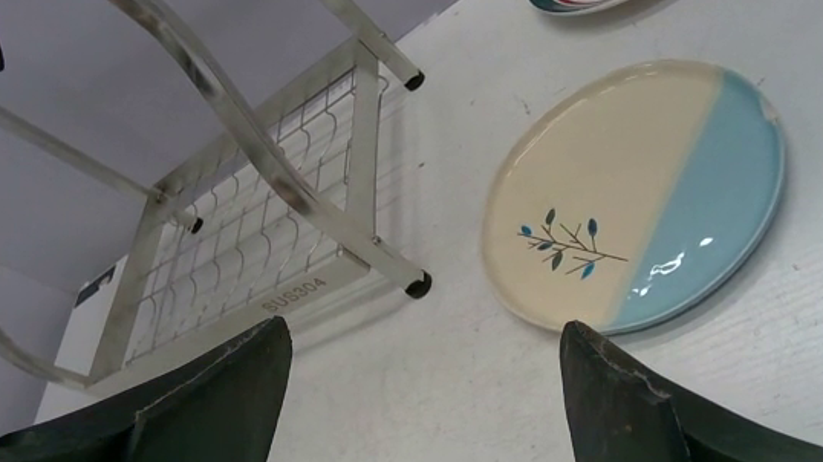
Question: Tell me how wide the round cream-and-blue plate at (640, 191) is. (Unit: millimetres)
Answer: I'd estimate 203 millimetres.

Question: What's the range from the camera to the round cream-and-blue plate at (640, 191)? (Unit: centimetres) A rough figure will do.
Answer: I'd estimate 38 centimetres.

